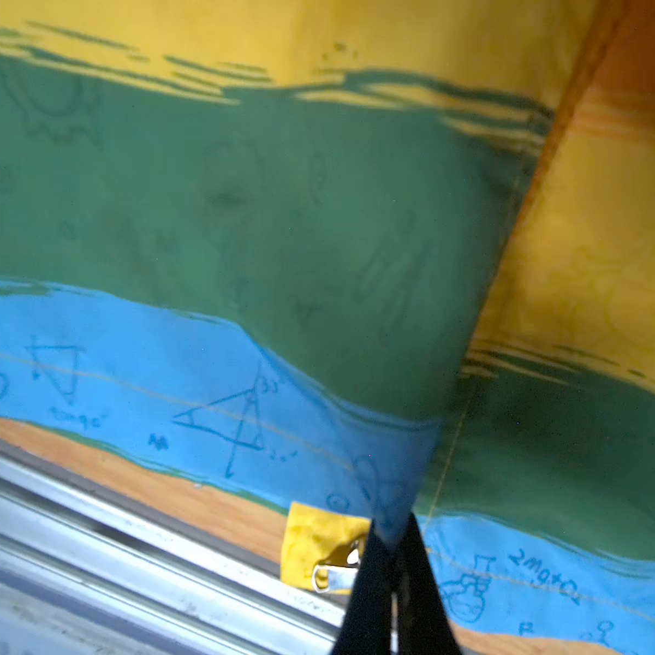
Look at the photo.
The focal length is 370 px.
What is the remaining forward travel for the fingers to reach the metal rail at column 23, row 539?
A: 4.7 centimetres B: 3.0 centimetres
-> B: 3.0 centimetres
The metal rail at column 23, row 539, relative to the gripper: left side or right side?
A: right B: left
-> B: left
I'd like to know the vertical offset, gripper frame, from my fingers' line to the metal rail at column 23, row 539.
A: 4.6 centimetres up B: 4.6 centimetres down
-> B: 4.6 centimetres down
